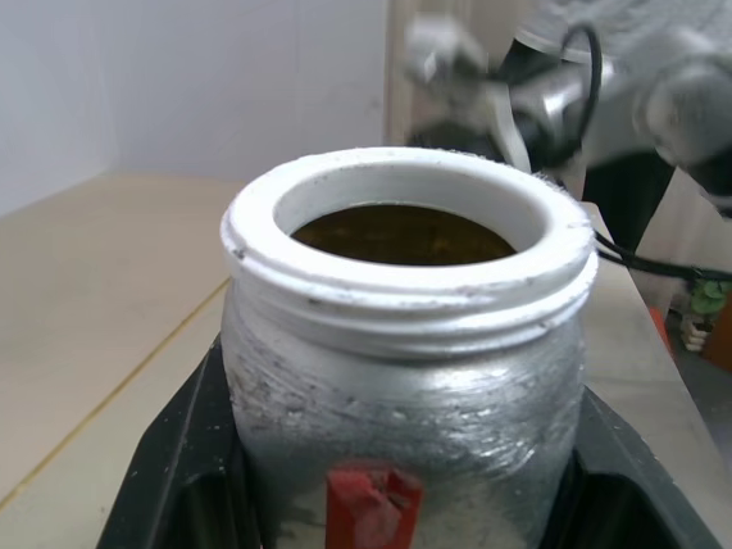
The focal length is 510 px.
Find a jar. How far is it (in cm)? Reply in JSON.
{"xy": [440, 372], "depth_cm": 5.2}
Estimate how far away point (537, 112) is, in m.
0.28
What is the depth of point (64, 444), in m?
0.32
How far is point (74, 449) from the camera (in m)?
0.32
